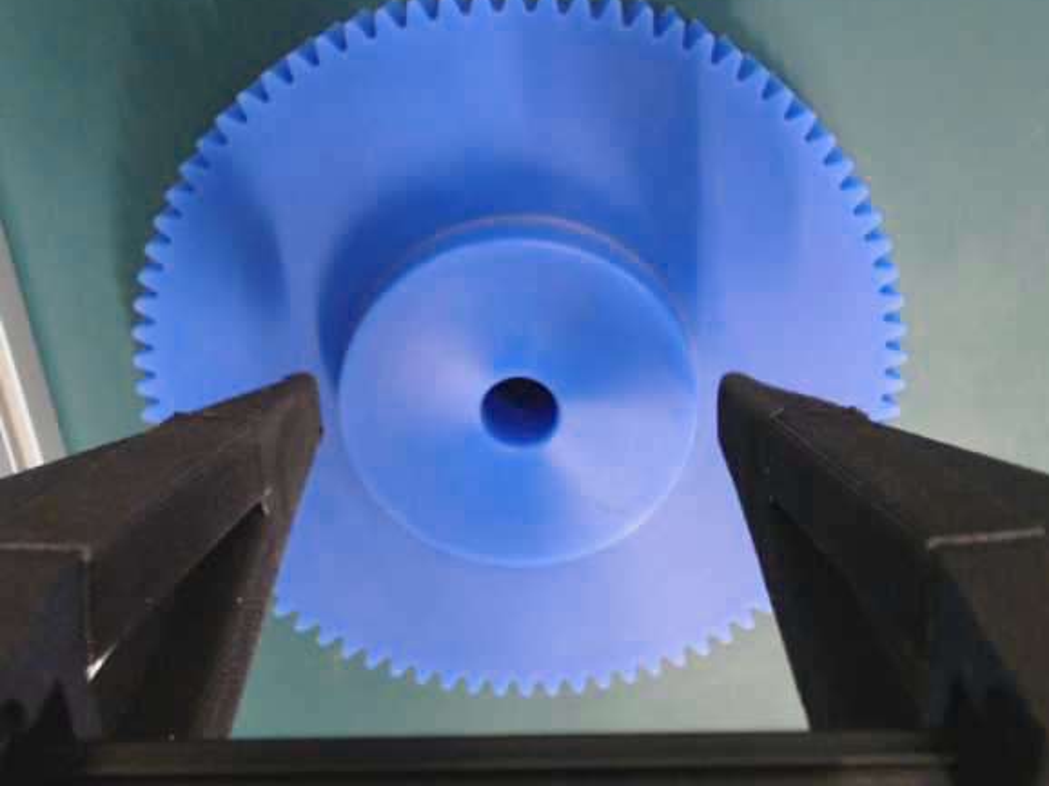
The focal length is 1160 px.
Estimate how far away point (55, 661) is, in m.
0.090
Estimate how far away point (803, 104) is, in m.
0.198
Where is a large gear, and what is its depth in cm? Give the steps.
Location: (521, 215)
Endpoints: (323, 35), (730, 629)
Apparent span = sqrt((730 - 323)^2 + (629 - 35)^2) = 720 px
True span: about 13.0 cm
Distance = focal length * true span / apparent span = 1160 * 13.0 / 720 = 20.9 cm
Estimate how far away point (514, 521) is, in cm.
20.0
